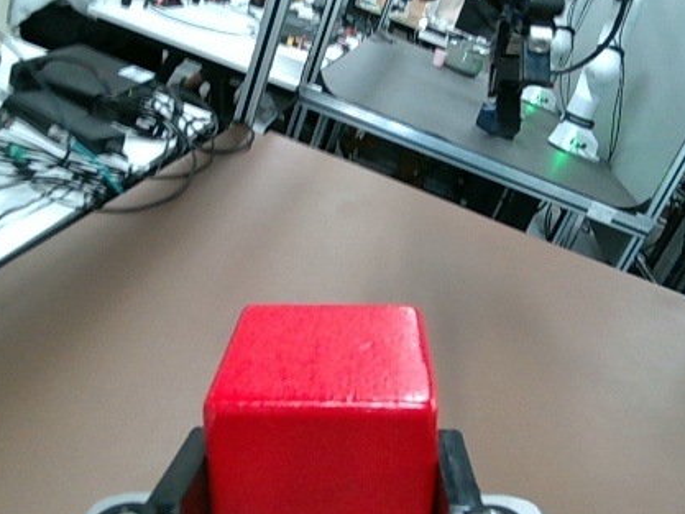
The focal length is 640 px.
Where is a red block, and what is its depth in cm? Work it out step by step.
Location: (321, 399)
Edges: (207, 445), (436, 445)
Apparent size = 436 - 207 = 229 px
Actual size ≈ 4.9 cm
Depth = focal length * actual size / apparent size = 640 * 4.9 / 229 = 13.7 cm
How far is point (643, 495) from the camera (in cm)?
73.4
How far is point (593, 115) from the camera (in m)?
2.847
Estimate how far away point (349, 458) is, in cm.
13.5
